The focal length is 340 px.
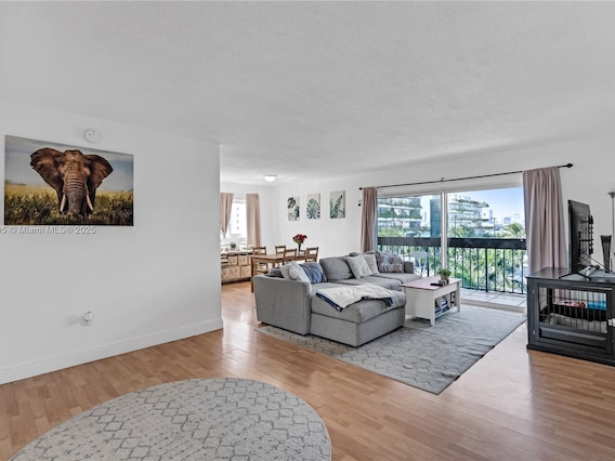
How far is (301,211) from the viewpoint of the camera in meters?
8.53

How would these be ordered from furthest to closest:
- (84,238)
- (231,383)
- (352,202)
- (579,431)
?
1. (352,202)
2. (84,238)
3. (231,383)
4. (579,431)

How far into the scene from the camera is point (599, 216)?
449cm

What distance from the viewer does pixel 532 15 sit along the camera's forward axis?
183cm

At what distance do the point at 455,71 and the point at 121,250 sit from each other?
11.6 feet

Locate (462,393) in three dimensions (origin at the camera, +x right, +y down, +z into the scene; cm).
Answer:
(122, 128, 266)

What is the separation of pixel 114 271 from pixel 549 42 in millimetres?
4133

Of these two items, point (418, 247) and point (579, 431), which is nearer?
point (579, 431)

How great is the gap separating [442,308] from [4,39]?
518cm

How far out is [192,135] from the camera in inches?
158

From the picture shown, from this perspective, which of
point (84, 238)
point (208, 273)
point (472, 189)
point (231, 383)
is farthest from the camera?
point (472, 189)

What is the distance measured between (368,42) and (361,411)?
246 cm

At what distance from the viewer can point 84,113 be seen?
3.20m

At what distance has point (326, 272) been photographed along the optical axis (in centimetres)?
530

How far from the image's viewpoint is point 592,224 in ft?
14.4

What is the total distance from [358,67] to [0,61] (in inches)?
94.6

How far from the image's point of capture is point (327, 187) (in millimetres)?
7909

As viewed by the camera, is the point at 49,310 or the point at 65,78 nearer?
the point at 65,78

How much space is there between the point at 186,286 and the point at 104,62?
2609 millimetres

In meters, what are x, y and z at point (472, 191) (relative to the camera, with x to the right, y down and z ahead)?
(2.77, -0.66, 5.69)

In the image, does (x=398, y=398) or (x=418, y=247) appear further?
(x=418, y=247)

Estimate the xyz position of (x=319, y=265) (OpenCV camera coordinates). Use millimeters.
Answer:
(195, 551, 5276)

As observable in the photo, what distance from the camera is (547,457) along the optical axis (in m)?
1.93
